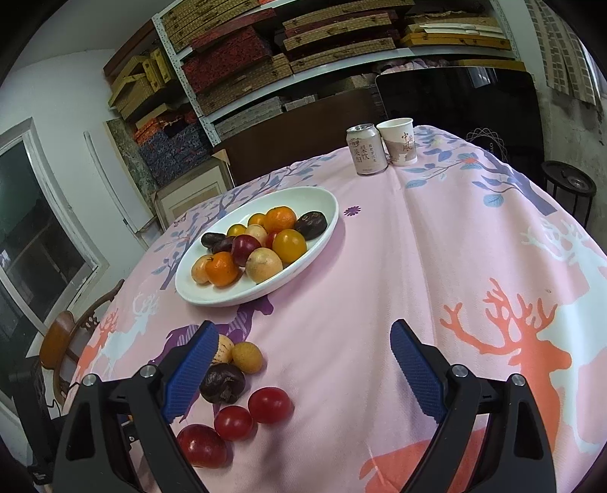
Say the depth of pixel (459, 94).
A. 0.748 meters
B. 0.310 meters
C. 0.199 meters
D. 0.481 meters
A

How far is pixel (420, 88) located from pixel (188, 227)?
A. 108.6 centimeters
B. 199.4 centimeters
A

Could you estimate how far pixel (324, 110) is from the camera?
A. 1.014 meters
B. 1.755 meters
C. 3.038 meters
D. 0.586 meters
A

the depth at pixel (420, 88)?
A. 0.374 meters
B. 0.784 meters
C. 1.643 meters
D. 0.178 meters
B

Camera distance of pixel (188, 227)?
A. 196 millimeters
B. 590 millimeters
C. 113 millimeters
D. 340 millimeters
B

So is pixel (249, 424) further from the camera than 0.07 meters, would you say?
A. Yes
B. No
A

